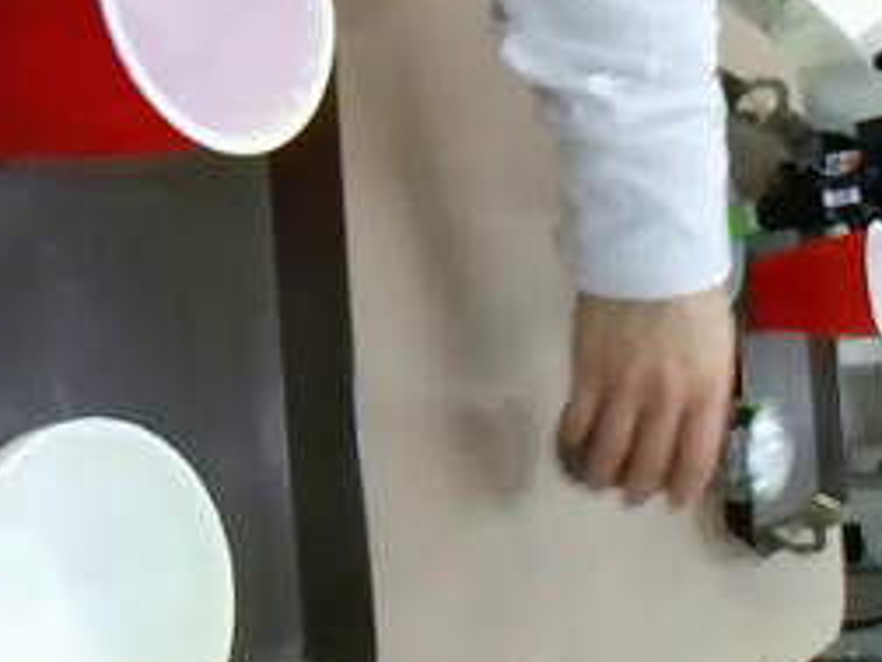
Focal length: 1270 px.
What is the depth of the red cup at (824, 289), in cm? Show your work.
Physical size: about 8.2 cm
Endpoints: (824, 239), (824, 334)
Size in pixels = 334 - 239 = 95 px
Distance from the camera = focal length * physical size / size in pixels = 1270 * 8.2 / 95 = 109.6 cm
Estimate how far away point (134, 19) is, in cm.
38.4
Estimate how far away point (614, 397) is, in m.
0.63
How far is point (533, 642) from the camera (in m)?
0.76
